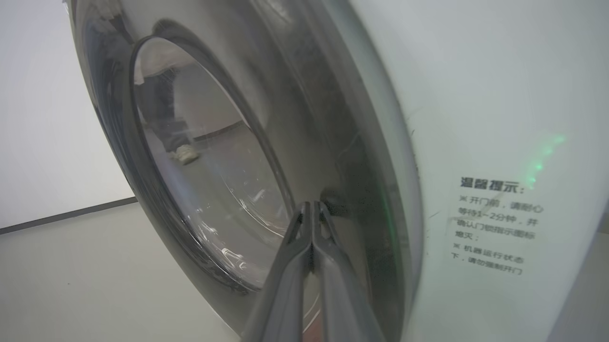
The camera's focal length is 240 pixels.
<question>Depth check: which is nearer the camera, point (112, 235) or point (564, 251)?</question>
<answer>Point (564, 251)</answer>
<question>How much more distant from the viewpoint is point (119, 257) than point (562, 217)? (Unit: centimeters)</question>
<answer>83.0 cm</answer>
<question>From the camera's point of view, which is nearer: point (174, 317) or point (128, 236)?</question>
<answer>Point (174, 317)</answer>
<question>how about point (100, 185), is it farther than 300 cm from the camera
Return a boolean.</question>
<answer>False</answer>
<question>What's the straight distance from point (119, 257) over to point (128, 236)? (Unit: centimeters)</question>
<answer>15.1 cm</answer>
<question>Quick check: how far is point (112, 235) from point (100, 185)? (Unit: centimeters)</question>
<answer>38.4 cm</answer>
